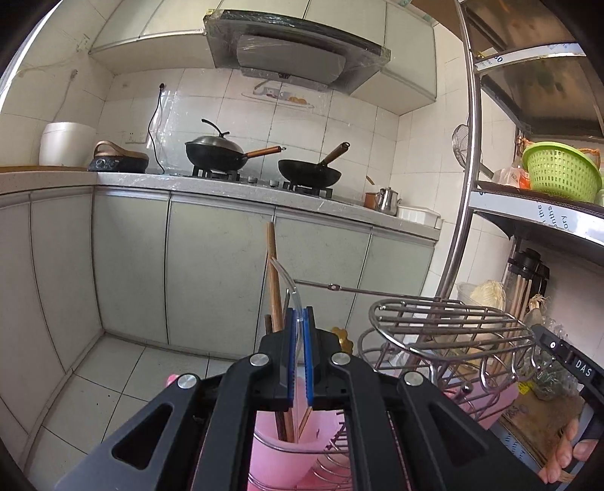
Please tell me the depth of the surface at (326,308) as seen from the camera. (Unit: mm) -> 975 mm
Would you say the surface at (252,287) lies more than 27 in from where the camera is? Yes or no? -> yes
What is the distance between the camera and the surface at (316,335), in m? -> 0.098 m
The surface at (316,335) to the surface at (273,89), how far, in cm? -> 152.0 cm
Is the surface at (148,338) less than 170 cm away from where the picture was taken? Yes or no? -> yes
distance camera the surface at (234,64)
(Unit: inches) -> 40.6 in
